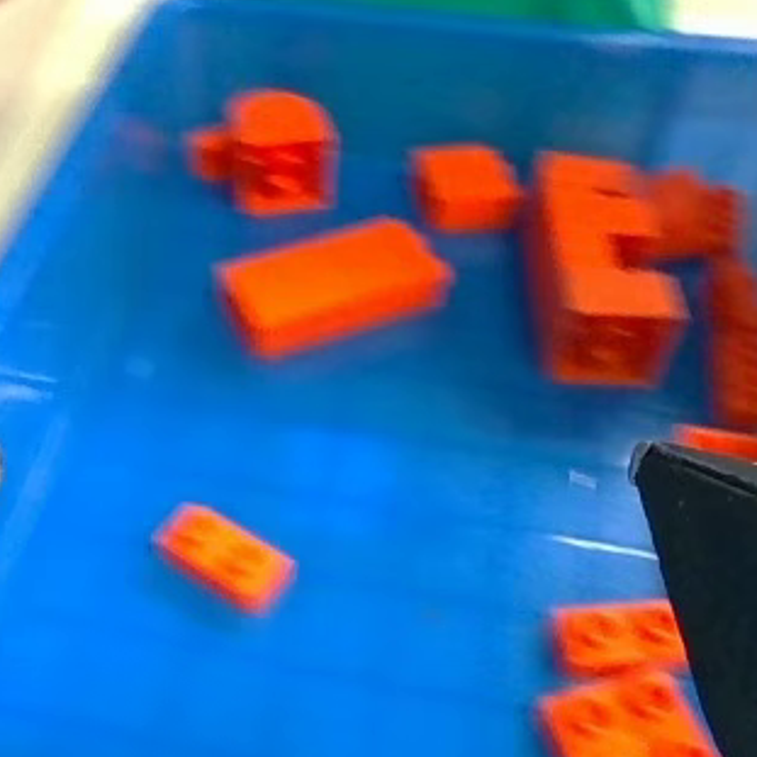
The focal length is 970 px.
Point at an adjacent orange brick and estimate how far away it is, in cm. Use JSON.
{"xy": [200, 544], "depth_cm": 24.3}
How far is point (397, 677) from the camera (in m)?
0.226
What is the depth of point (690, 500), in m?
0.092
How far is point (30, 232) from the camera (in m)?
0.251
